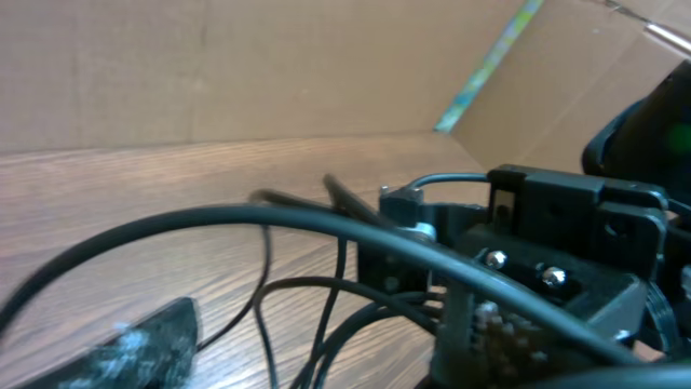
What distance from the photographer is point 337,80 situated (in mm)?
664

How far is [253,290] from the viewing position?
0.446m

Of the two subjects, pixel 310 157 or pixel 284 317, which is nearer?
pixel 284 317

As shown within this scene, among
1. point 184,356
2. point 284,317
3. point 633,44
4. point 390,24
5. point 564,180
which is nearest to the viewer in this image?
point 184,356

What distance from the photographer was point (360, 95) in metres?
0.728

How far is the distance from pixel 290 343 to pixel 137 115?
384mm

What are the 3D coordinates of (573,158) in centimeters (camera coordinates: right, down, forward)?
(52.1, -8.4, 79.8)

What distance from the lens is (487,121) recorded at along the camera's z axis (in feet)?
3.116

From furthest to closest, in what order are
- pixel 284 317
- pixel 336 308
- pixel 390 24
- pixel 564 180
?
pixel 390 24 → pixel 336 308 → pixel 284 317 → pixel 564 180

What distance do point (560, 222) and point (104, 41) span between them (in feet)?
1.667

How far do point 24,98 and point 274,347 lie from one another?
1.376 feet

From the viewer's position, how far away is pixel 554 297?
0.111 meters

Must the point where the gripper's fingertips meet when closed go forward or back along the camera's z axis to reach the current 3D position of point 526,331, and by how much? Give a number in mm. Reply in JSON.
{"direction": "back", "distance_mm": 18}

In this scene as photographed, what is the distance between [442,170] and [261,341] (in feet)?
2.003

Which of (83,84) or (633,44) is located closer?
(83,84)

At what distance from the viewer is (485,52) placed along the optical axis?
2.836 ft

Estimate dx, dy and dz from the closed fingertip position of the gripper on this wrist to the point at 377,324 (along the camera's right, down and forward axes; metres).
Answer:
(0.043, 0.145, 0.387)

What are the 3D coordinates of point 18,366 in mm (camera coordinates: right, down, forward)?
(-289, 152, 308)

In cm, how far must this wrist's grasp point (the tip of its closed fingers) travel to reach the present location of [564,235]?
8.9

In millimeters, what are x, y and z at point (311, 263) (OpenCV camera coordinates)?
(-51, 99, 512)

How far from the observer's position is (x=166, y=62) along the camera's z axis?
0.474 m

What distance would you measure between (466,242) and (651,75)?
0.808m

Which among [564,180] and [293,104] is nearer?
[564,180]

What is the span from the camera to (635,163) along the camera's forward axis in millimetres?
169

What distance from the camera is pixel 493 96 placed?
0.924 metres

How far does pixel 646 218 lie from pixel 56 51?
54.5cm

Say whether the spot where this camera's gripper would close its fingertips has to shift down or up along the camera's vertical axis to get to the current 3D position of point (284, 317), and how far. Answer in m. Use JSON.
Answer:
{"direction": "down", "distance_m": 0.119}
